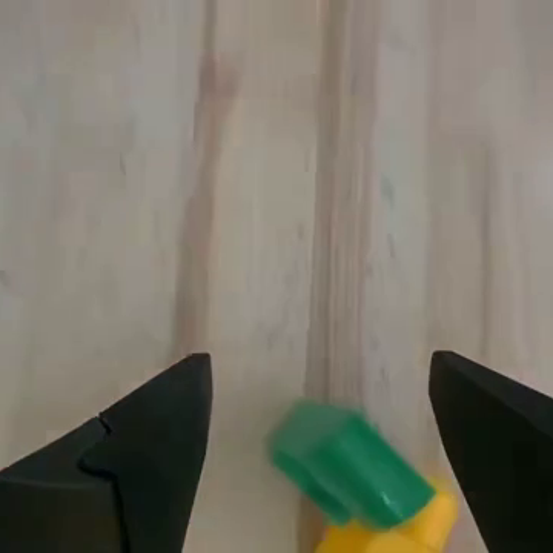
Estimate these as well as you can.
Operator: How far above or below the gripper's pointing line does the small green plastic brick near (347,464) sit in the in-hand camera?
1: down 0.035 metres 2: up 0.035 metres
Robot: 1: down 0.035 metres
Operator: Find the left/right offset of the small green plastic brick near (347,464) relative to the tips of the gripper. Measure in m.
Robot: right 0.010 metres
Operator: What's the camera's distance to the small green plastic brick near (347,464)?
1: 0.754 metres 2: 0.131 metres 3: 0.235 metres 4: 0.421 metres
Robot: 2: 0.131 metres
